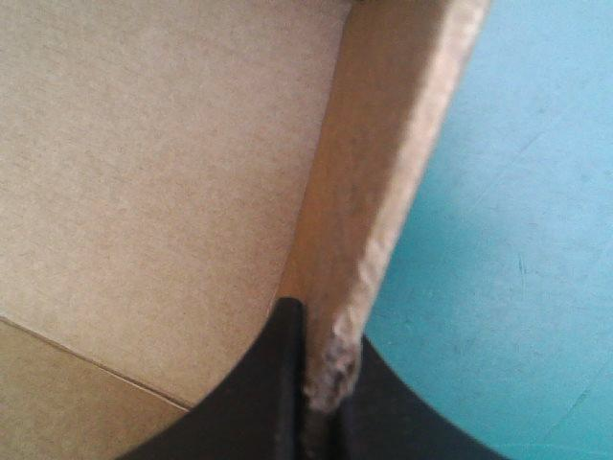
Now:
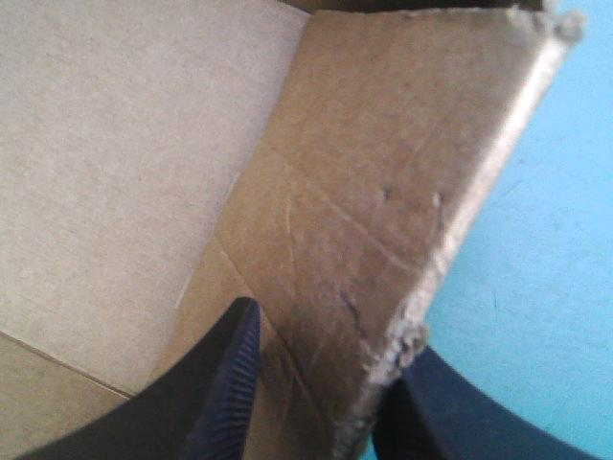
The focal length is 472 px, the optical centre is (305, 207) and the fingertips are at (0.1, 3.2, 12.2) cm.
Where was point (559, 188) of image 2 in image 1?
[586, 137]
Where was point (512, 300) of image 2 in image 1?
[539, 260]
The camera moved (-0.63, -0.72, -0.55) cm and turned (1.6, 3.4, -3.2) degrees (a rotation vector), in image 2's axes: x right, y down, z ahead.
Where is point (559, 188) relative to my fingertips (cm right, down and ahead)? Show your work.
Same point in image 1: (586, 137)
Lens distortion: small
Without the rotation = (586, 137) rotated by (-1.6, -3.4, 3.2) degrees = (551, 167)
Disparity in y = 167 - 188 = -21 px
Pixels from centre = 167 - 207 = -40 px
Depth = (focal length * move down - pixels from centre * move ahead) / disparity = (472 * (-0.72) - (-40) * (-0.55)) / (-21) = (-339.84 - 22) / (-21) = -361.84 / (-21) = 17.2 cm
Right of the camera = (x - centre x) * depth / focal length = (559 - 305) * 17.2 / 472 = 9.3 cm
Down from the camera = (y - centre y) * depth / focal length = (188 - 207) * 17.2 / 472 = -0.7 cm
From the fingertips = (right, down, depth) - fingertips = (9.3, -0.7, 17.2) - (0.1, 3.2, 12.2) = (9.2, -3.9, 5.0) cm
Between the fingers? no
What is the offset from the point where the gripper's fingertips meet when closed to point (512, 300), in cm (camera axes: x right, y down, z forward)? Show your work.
Same point in image 1: (539, 260)
Lens distortion: small
Without the rotation = (539, 260) rotated by (-1.6, -3.4, 3.2) degrees = (502, 284)
Disparity in y = 284 - 300 = -16 px
Pixels from centre = 284 - 207 = 77 px
Depth = (focal length * move down - pixels from centre * move ahead) / disparity = (472 * (-0.72) - 77 * (-0.55)) / (-16) = (-339.84 - (-42.35)) / (-16) = -297.49 / (-16) = 18.6 cm
Right of the camera = (x - centre x) * depth / focal length = (512 - 305) * 18.6 / 472 = 8.2 cm
Down from the camera = (y - centre y) * depth / focal length = (300 - 207) * 18.6 / 472 = 3.7 cm
From the fingertips = (right, down, depth) - fingertips = (8.2, 3.7, 18.6) - (0.1, 3.2, 12.2) = (8.1, 0.5, 6.4) cm
Between the fingers? no
